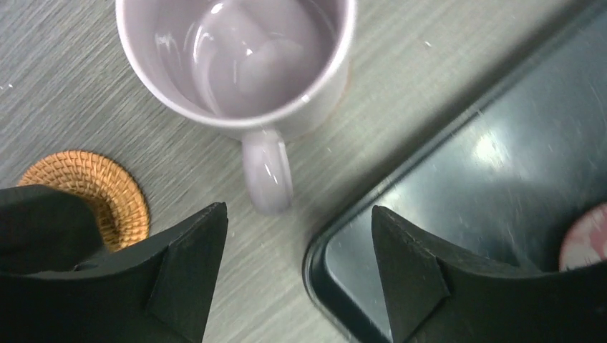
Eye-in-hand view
Fingertips to the black tray at (507,174), what's the distance?
A. 0.70 meters
B. 0.16 meters
C. 0.33 meters
Answer: B
Fingertips to the pale lilac cup at (277,125), what's the distance? A rough figure will do.
Answer: 0.05 meters
Fingertips to the coaster at (79,173), what's the distance?
A. 0.32 meters
B. 0.62 meters
C. 0.17 meters
Answer: C
Fingertips to the lilac mug at (287,41), what's the distance?
A. 0.11 meters
B. 0.17 meters
Answer: A
